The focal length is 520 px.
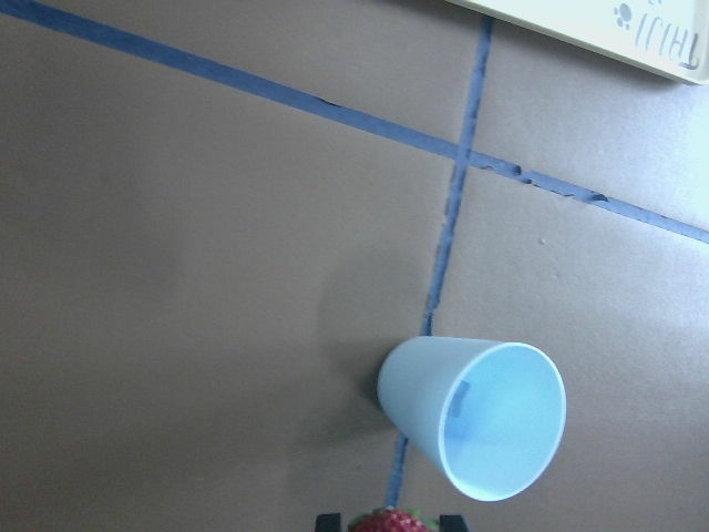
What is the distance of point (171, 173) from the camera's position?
259 millimetres

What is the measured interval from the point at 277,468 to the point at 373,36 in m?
0.255

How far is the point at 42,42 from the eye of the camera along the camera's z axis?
23.3 centimetres

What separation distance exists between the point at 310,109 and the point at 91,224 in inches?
5.07

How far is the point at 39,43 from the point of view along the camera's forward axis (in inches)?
9.15

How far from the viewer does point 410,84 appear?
12.35 inches

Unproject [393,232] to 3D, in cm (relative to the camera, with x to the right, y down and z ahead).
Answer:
(2.4, -2.2, 31.4)

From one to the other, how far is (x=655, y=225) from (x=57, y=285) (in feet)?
1.383

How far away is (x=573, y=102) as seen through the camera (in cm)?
37.1

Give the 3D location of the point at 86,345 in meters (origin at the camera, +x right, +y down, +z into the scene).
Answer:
(-0.128, 0.037, 0.247)

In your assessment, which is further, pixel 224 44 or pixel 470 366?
pixel 224 44

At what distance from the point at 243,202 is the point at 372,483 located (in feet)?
0.610

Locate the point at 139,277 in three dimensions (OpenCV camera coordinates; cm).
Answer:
(-10.7, 0.4, 25.5)

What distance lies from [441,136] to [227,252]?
0.499 feet

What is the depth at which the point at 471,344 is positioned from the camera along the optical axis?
261mm

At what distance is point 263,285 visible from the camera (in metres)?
0.282

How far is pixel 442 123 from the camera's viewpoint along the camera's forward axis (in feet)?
1.065

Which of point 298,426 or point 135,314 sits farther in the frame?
point 298,426

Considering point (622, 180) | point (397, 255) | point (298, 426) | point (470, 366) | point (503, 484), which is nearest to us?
point (470, 366)

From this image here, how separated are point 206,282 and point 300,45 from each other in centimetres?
13.9

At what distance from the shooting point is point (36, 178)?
0.235 meters

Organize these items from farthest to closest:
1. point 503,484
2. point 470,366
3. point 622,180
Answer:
point 622,180 → point 503,484 → point 470,366
